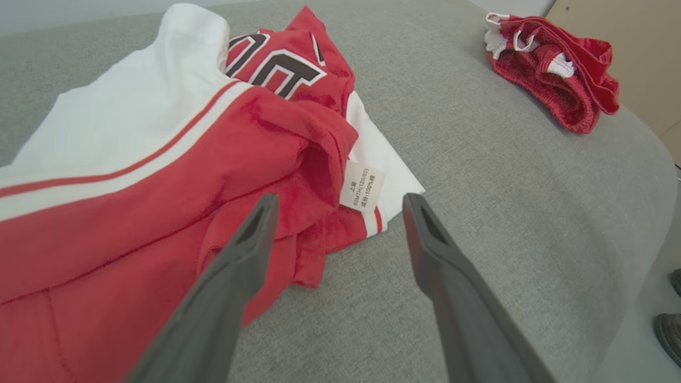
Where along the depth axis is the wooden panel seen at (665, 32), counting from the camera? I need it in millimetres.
820 millimetres.
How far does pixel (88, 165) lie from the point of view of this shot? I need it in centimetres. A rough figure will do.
13 centimetres.
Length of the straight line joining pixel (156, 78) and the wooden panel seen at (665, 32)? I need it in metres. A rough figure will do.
1.29 metres.
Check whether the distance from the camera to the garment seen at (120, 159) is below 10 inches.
Yes.
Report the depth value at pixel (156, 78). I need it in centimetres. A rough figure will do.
15 centimetres.
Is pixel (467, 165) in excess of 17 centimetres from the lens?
Yes.
